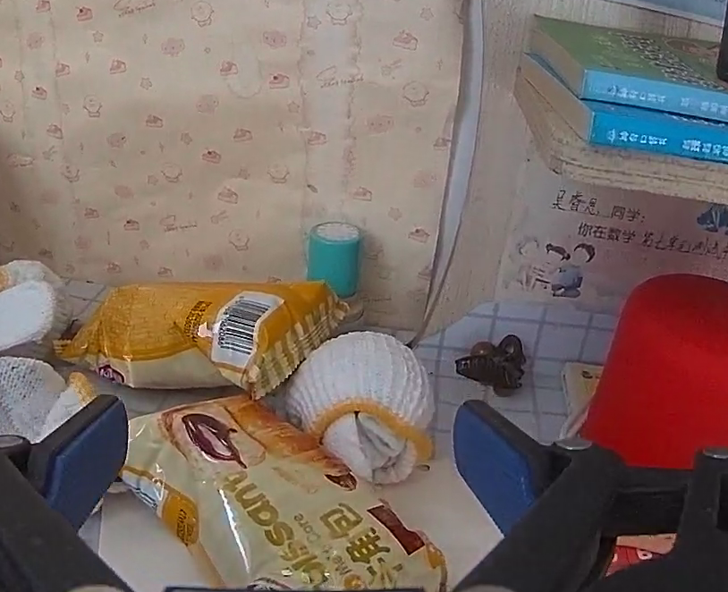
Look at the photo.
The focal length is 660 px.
<question>Out of the spot at pixel (639, 325) and the spot at pixel (32, 108), which one is the farther away?</question>
<answer>The spot at pixel (32, 108)</answer>
<question>Out of the spot at pixel (505, 393) and the spot at pixel (71, 394), which one is the farther away?</question>
<answer>The spot at pixel (505, 393)</answer>
<question>Out of the spot at pixel (95, 32) and the spot at pixel (6, 518), which one is the farther away?</question>
<answer>The spot at pixel (95, 32)</answer>
<question>distance from camera to the spot at pixel (709, 231)? A rough figure will do.</question>
<answer>290 millimetres</answer>
<question>dist the spot at pixel (6, 518) to the spot at pixel (505, 393)? A rough figure will do.</question>
<answer>277 millimetres</answer>
<question>Measure the straight-line distance from the spot at pixel (71, 394) to the spot at pixel (639, 325). A rough figure will do.</question>
<answer>204 millimetres</answer>
